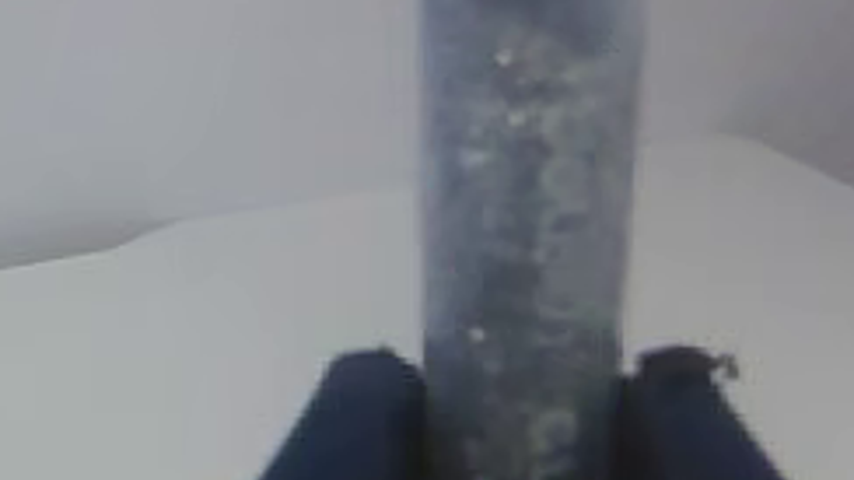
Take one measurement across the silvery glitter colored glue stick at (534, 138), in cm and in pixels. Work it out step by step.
True size ≈ 1.3 cm
Endpoints: (421, 133), (634, 143)
Apparent size = √((634 − 421)² + (143 − 133)²) = 213 px
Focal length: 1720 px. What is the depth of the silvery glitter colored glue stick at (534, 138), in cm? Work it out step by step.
Depth = focal length × true size ÷ apparent size = 1720 × 1.3 ÷ 213 = 10.5 cm
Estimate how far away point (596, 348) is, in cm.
10.6
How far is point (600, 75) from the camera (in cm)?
9.9
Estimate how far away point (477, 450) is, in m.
0.107
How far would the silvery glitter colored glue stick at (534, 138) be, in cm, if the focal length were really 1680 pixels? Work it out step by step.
Depth = focal length × true size ÷ apparent size = 1680 × 1.3 ÷ 213 = 10.3 cm
